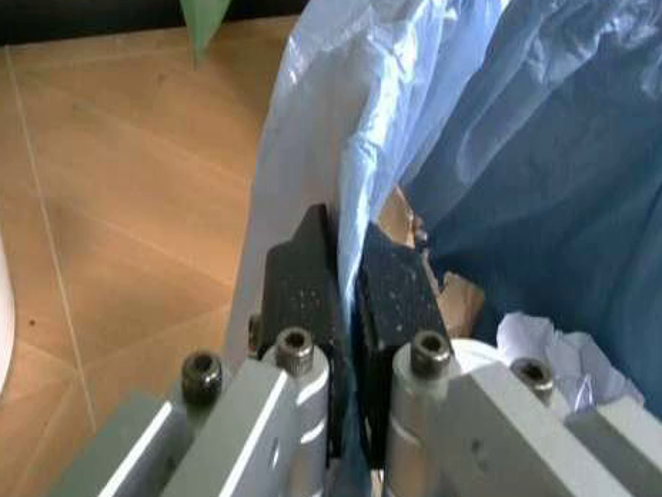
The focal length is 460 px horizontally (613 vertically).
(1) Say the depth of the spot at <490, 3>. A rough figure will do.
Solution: 13 cm.
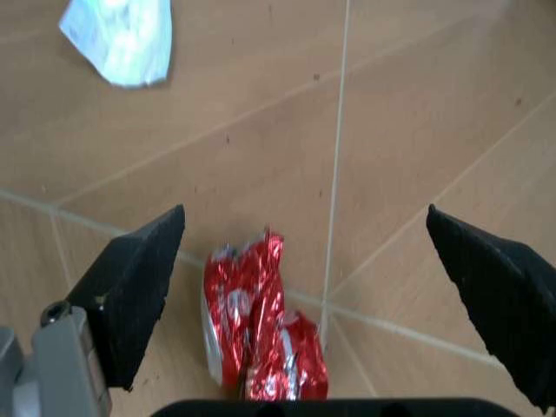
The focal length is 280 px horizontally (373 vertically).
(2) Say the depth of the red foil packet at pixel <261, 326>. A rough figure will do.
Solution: 16 cm.
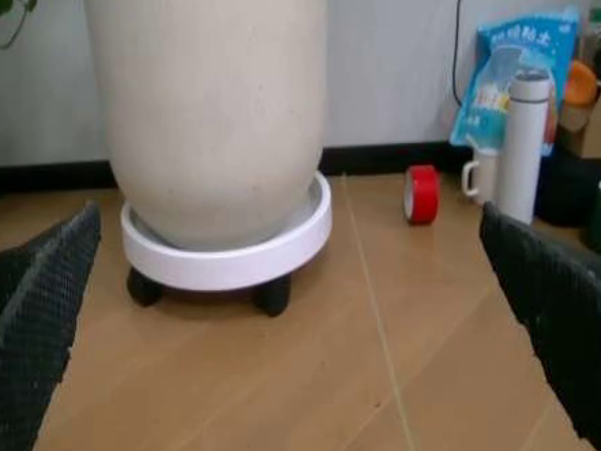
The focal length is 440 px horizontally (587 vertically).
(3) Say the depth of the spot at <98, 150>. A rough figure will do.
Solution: 114 cm.
